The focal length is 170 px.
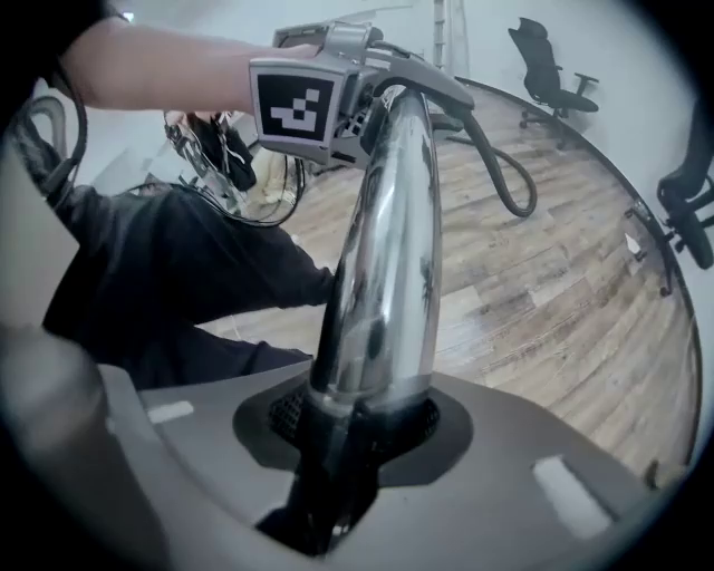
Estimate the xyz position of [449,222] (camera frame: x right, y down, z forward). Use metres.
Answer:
(0.445, -0.277, 0.725)

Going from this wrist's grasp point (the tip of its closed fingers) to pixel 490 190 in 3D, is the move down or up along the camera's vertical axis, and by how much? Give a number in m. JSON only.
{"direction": "up", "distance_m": 0.537}

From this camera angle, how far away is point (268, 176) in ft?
3.800

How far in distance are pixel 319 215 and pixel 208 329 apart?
1.266m

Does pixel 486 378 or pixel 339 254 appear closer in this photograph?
pixel 486 378

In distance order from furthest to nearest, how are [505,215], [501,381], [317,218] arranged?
[317,218] → [505,215] → [501,381]

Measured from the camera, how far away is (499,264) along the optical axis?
1.916ft

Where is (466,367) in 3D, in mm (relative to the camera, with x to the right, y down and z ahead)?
(405, 317, 512)

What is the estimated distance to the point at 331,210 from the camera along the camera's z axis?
1.015m

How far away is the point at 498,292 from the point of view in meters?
0.554

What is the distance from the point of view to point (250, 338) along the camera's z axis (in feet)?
2.948

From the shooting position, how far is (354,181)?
1.046 meters

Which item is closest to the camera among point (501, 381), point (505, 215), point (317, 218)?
point (501, 381)

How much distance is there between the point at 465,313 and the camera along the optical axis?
57.8 centimetres

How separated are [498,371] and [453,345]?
0.663 feet

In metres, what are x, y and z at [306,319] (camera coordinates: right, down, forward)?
(-0.244, 0.194, 0.812)

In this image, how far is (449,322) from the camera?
0.590 metres

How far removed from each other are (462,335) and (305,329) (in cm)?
68.9

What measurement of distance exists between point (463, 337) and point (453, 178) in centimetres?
84.0

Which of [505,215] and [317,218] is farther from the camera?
[317,218]

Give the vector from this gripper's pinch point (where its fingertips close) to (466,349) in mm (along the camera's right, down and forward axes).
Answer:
(417, 202, 428)

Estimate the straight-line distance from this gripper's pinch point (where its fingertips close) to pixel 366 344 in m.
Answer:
0.057

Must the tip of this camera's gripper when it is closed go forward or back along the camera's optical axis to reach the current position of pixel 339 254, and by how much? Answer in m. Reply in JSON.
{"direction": "forward", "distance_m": 0.769}

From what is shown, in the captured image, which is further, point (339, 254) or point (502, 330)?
point (339, 254)

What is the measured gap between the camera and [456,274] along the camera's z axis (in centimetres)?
63.9

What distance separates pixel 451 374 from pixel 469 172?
1055mm
